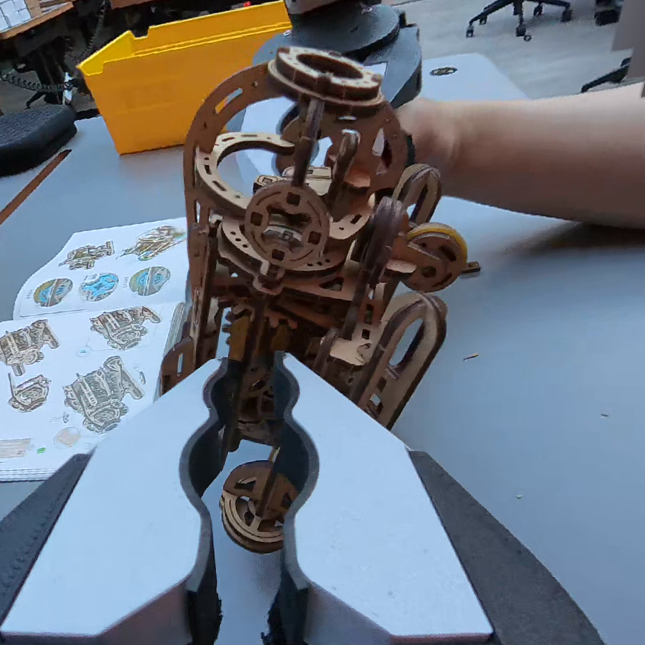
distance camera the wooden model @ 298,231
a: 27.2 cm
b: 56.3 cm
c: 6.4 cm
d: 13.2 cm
d
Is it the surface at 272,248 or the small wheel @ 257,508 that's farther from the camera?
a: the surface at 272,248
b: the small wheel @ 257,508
b
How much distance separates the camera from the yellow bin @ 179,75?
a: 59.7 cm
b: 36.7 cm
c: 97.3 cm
a
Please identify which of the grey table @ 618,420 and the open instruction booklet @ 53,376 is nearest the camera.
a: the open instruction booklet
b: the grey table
b
